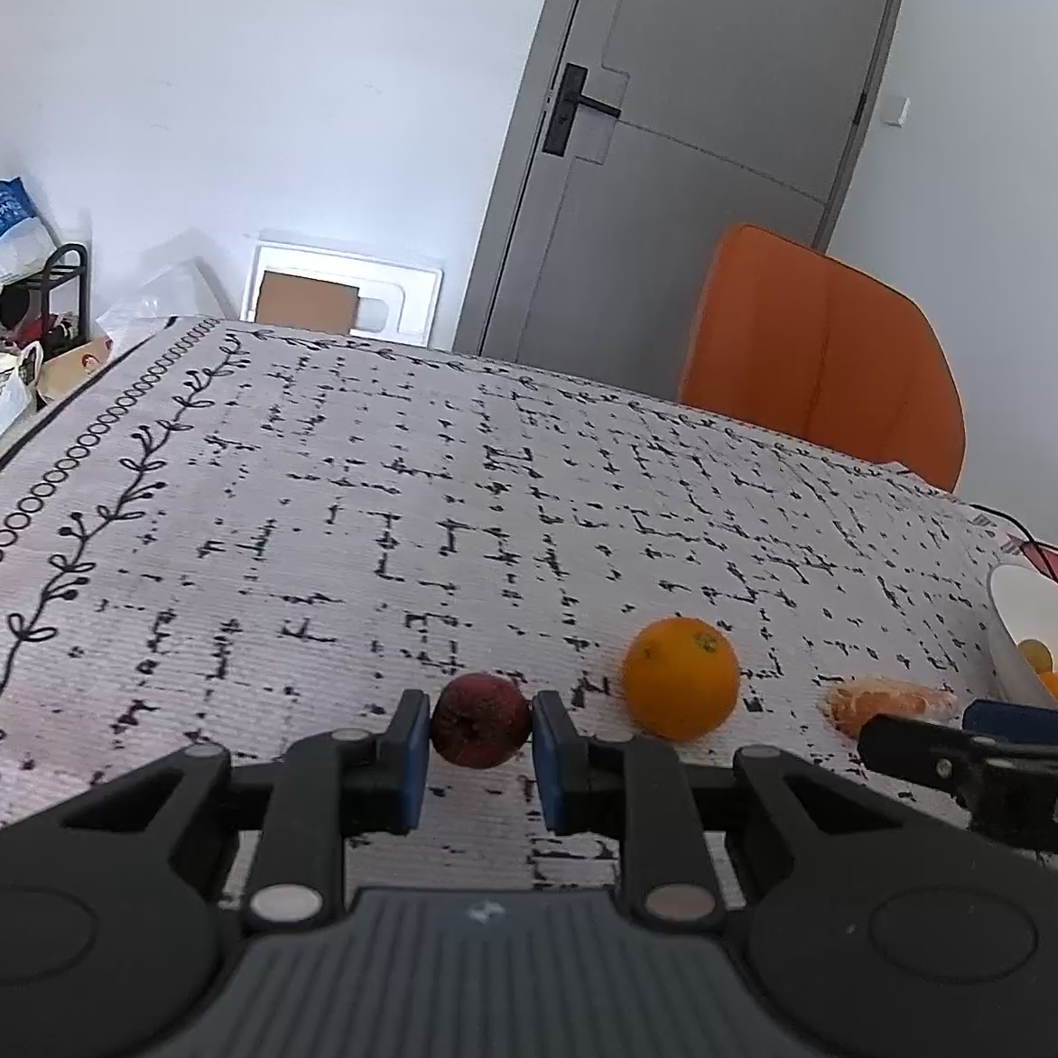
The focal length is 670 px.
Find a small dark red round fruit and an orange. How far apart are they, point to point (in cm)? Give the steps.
Small dark red round fruit: pixel (483, 717), depth ~ 13.3 cm
Orange: pixel (679, 668), depth ~ 18.9 cm
Gap across the image ~ 5.7 cm
Depth gap = 18.9 - 13.3 = 5.6 cm
Distance = sqrt(gap across the image**2 + depth gap**2) = sqrt(5.7**2 + 5.6**2) = 8.0 cm
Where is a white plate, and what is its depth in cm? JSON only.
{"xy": [1034, 607], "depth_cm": 31.0}
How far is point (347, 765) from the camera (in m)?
0.10
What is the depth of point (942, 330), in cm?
107.1
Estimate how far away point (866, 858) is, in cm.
6.1
